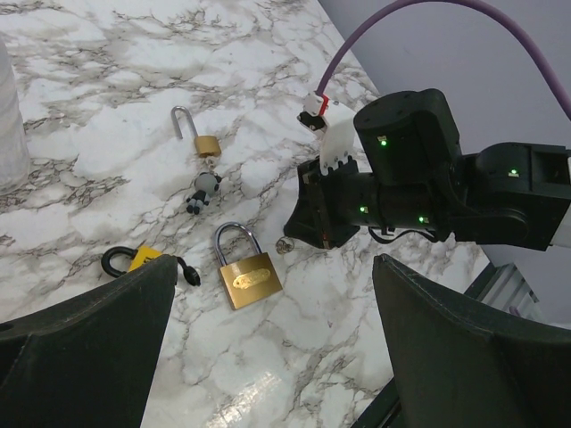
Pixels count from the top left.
How far would the fingers have to move in a straight line to touch the panda charm at (207, 185)? 29.0 centimetres.
distance from fingertips to the brass padlock at (251, 278)? 26.3 centimetres.
